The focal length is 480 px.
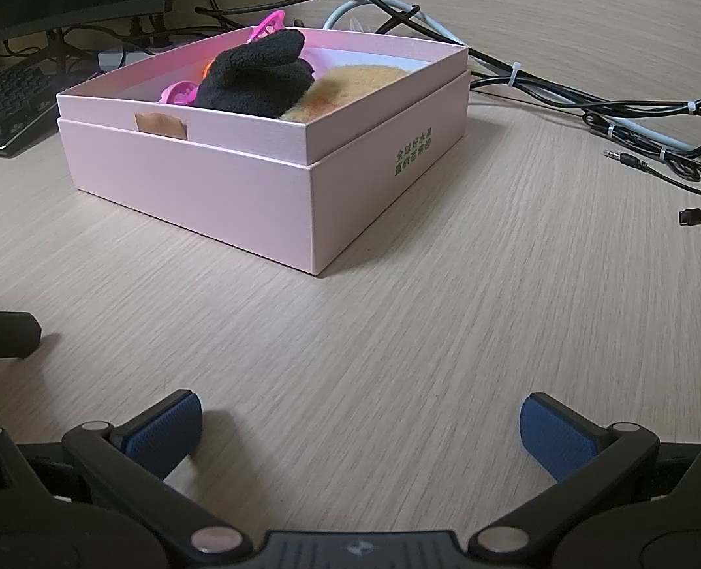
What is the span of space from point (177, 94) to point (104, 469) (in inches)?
10.02

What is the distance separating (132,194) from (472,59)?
29.8cm

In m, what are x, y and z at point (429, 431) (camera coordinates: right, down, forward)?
(0.025, 0.047, 0.149)

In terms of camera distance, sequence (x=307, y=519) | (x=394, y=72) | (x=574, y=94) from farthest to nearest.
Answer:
(x=574, y=94) > (x=394, y=72) > (x=307, y=519)

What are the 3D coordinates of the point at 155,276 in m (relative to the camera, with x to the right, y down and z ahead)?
(-0.090, -0.004, 0.212)

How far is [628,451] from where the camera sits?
0.072 meters

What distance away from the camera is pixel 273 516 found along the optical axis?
127 mm

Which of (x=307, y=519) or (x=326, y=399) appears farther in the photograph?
(x=326, y=399)

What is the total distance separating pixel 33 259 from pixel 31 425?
0.117 metres

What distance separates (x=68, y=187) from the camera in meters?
0.290

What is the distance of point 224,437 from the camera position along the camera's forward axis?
14.8cm

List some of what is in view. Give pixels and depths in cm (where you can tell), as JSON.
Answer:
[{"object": "black sock", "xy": [259, 76], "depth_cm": 24.7}, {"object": "yellow-orange cloth", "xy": [353, 92]}]

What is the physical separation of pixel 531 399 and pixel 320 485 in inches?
2.62

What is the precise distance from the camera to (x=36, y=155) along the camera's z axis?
34.2 cm

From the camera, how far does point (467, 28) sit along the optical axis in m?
0.388

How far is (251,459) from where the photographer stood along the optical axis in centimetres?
14.2

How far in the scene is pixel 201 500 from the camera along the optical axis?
0.129 m

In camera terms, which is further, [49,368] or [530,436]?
[49,368]
